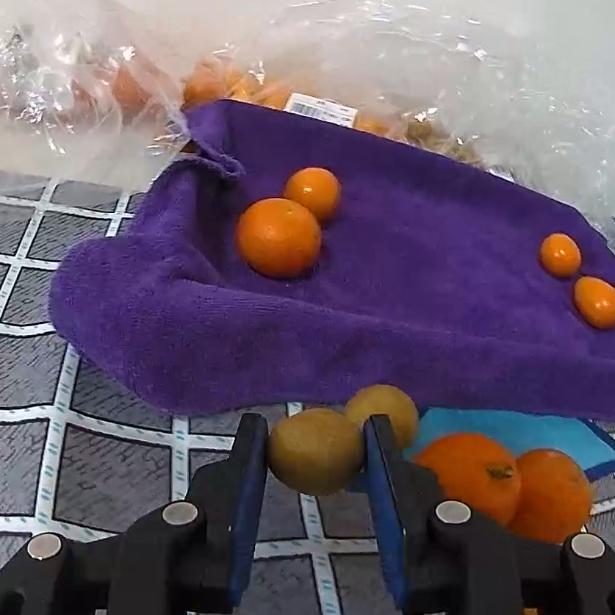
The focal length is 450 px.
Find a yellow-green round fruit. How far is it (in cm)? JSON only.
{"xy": [314, 447], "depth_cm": 10.8}
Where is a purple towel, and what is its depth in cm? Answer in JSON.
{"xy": [429, 291], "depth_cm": 24.3}
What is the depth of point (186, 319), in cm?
13.3
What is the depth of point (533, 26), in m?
0.388
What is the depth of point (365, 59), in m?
0.367
